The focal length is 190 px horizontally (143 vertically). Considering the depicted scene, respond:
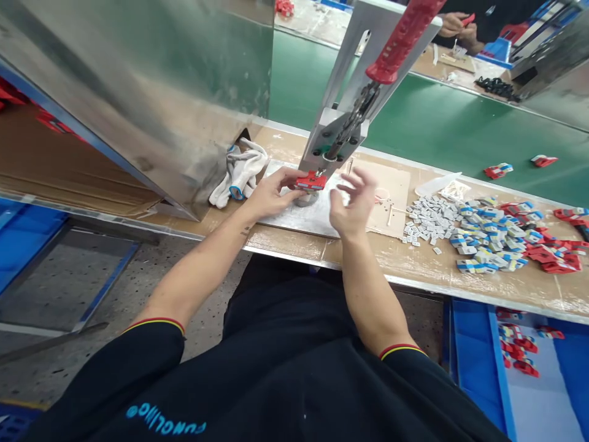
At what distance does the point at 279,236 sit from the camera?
37.6 cm

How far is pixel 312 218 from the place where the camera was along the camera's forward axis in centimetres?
38.3

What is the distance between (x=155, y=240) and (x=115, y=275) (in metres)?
0.267

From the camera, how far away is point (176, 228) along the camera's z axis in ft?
1.154

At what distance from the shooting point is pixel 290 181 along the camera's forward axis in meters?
0.337

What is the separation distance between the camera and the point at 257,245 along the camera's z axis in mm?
368

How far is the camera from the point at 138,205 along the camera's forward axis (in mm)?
272

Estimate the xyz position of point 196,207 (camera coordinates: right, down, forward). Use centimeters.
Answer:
(-16.2, -2.9, 31.9)

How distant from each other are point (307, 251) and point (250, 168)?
23.2cm

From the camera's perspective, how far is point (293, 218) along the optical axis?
378 mm

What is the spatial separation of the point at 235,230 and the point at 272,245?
89 mm

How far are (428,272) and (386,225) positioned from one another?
155 mm

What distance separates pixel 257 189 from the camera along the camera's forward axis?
0.313 metres

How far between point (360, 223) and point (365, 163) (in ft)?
0.918

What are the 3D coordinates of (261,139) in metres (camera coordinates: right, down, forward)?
(-0.080, -0.264, 0.474)

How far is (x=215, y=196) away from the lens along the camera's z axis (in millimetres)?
364

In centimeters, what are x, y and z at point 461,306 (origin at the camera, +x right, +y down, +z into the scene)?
(51.1, 34.4, 57.4)
